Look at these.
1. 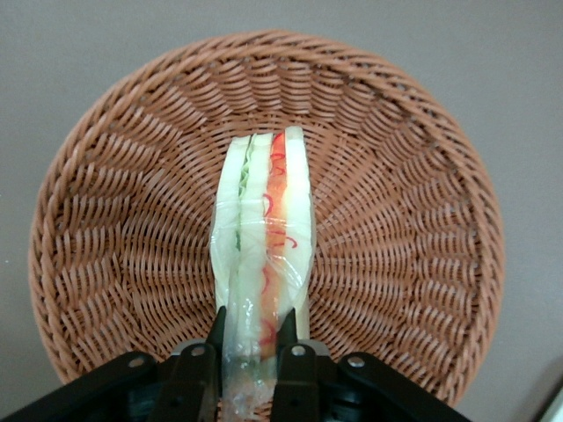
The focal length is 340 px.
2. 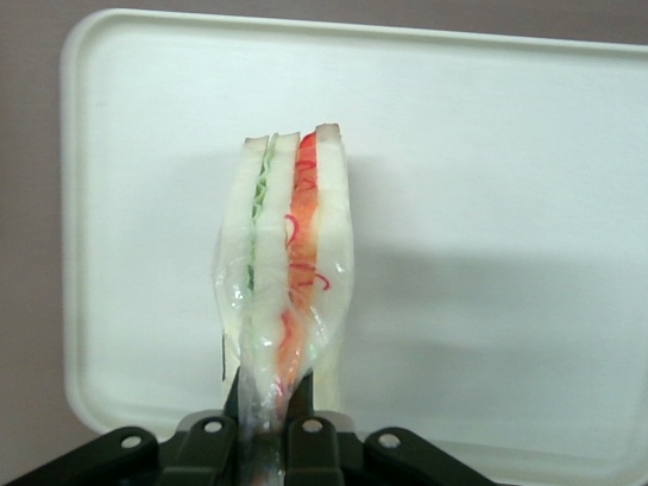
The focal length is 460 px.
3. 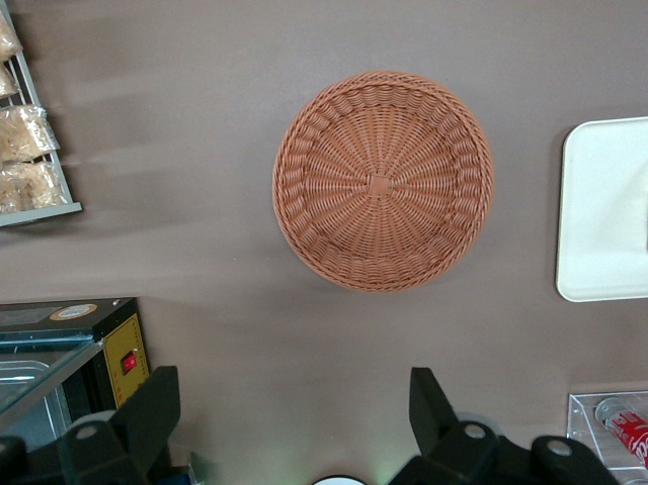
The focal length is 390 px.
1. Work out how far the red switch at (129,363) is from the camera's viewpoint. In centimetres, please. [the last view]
59.0 centimeters
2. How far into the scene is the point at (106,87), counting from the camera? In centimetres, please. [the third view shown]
56.2 centimeters
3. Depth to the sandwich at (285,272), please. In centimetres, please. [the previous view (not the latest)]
15.0 centimeters
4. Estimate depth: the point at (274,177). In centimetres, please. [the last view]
52.6 centimeters
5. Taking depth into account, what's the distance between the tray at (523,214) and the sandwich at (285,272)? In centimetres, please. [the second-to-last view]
18.2 centimeters
